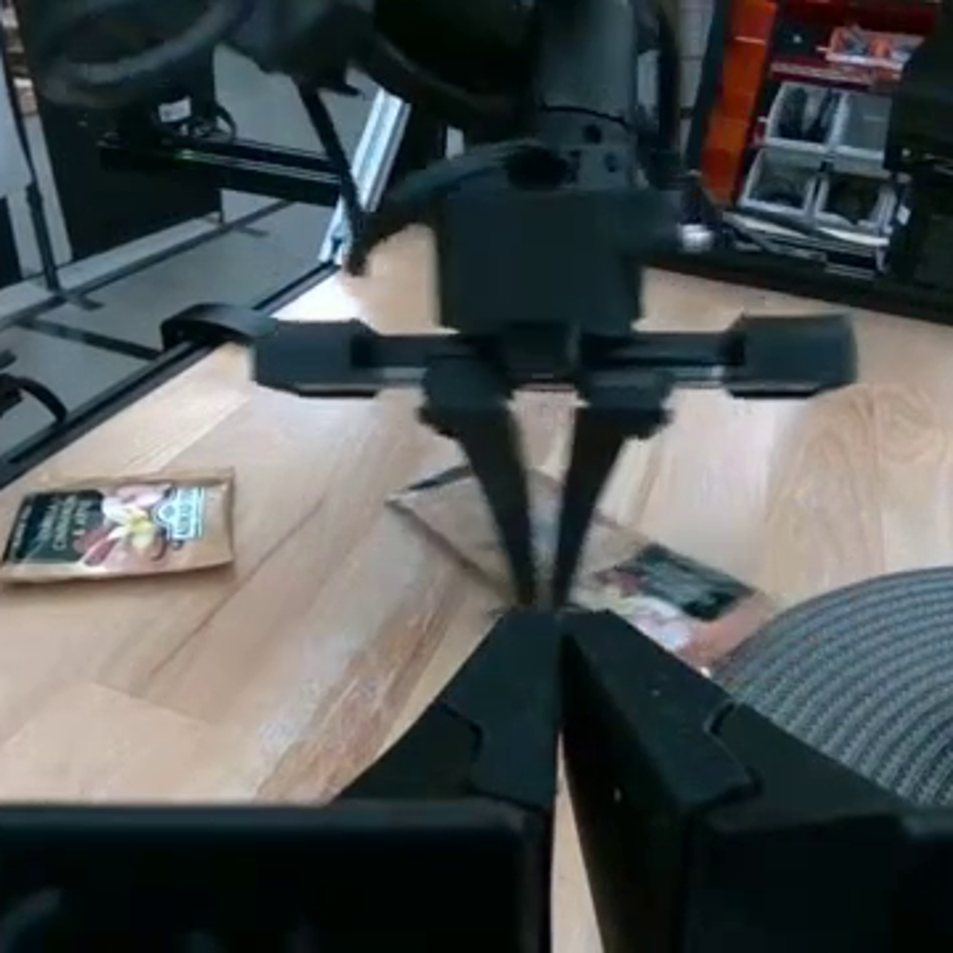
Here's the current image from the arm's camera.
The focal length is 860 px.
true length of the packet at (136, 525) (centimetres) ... 7.5
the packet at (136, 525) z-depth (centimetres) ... 30.5
